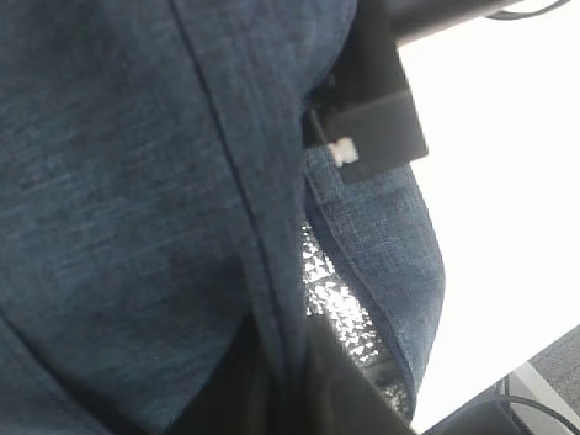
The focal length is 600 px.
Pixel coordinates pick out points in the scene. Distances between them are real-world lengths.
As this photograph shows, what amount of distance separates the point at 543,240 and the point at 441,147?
0.094 meters

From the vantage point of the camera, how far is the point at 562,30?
0.373 meters

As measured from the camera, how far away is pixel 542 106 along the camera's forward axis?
1.237ft

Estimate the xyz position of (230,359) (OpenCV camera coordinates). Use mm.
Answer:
(-9, 23, 98)

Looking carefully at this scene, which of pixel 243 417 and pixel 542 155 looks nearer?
pixel 243 417

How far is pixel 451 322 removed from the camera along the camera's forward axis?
383 millimetres

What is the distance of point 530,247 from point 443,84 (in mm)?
119

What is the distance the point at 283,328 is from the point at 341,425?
2.4 cm

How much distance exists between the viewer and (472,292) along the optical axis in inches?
15.12

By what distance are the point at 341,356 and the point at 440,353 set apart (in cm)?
30.4

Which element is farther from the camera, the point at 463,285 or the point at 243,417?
the point at 463,285

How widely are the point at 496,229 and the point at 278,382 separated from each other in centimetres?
31.2

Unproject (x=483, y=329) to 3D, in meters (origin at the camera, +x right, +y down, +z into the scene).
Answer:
(0.122, 0.071, 0.390)

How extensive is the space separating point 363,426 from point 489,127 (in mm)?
322

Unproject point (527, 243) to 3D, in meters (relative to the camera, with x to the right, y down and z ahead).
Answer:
(0.150, 0.016, 0.389)

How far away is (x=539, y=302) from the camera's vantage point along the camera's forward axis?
15.65 inches

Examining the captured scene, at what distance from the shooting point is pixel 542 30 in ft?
1.211

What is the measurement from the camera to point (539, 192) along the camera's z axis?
38.6cm

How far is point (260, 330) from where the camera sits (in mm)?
105

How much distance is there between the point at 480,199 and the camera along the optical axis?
376mm
